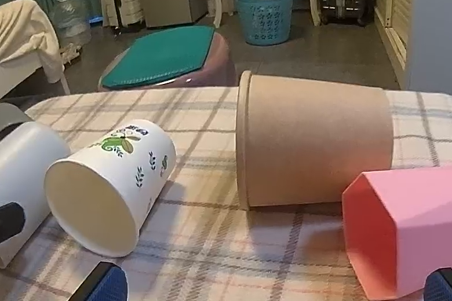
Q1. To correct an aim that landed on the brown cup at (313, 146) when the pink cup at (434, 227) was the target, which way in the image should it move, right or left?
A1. right

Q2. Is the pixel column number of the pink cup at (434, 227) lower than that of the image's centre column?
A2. no

